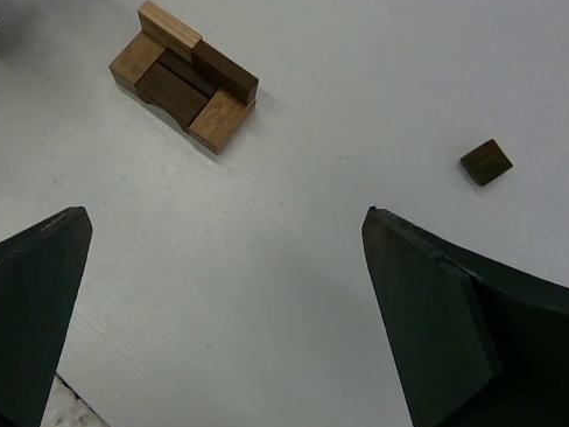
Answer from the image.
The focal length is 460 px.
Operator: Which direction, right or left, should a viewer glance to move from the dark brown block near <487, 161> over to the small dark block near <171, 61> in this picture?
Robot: left
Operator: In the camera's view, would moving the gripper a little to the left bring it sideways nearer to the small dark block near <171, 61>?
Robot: yes
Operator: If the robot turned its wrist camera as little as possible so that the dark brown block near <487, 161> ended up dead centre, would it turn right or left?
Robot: right
